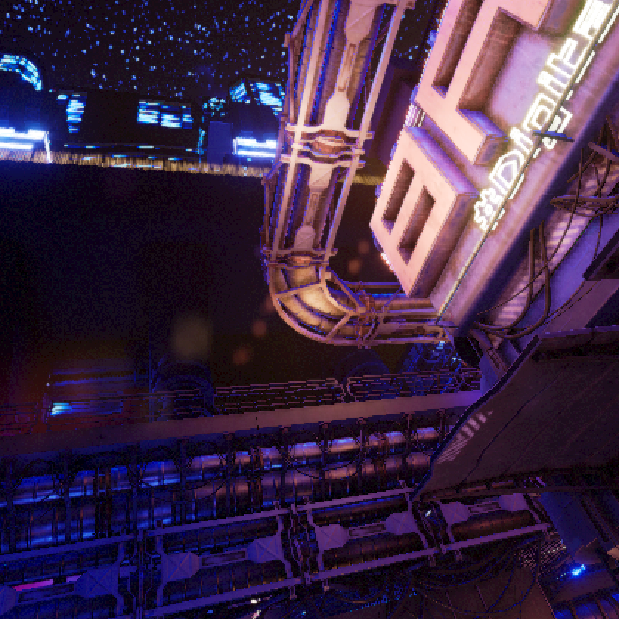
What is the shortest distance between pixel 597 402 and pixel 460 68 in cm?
756

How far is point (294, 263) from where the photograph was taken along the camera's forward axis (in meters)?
19.4

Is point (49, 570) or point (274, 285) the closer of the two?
point (49, 570)

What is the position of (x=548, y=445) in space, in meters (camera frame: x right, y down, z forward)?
(3.92, 2.20, 7.79)

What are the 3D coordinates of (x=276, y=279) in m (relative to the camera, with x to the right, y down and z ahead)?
(-1.33, -1.29, 19.66)

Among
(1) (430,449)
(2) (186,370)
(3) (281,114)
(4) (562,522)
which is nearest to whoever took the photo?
(4) (562,522)

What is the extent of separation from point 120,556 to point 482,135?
613 inches

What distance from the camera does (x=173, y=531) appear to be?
15813mm

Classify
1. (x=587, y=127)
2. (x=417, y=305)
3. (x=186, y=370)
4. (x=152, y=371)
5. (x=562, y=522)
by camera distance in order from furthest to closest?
(x=152, y=371) → (x=186, y=370) → (x=417, y=305) → (x=562, y=522) → (x=587, y=127)

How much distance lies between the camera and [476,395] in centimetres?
1997

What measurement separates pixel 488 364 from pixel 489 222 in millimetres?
3693

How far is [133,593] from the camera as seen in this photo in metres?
14.8

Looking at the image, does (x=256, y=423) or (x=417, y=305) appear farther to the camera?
(x=417, y=305)

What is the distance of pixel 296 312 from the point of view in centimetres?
2142

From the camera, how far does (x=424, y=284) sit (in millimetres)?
12511

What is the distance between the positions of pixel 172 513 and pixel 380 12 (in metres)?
17.2

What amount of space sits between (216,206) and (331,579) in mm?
61280

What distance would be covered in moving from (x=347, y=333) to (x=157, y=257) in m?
52.8

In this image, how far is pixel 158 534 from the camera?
15667mm

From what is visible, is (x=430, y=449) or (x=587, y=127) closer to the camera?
(x=587, y=127)

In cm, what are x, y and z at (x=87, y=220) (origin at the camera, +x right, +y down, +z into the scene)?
(-3052, -1242, 6528)

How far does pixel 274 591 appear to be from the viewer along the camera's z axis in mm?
16074

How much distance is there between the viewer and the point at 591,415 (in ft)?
23.9
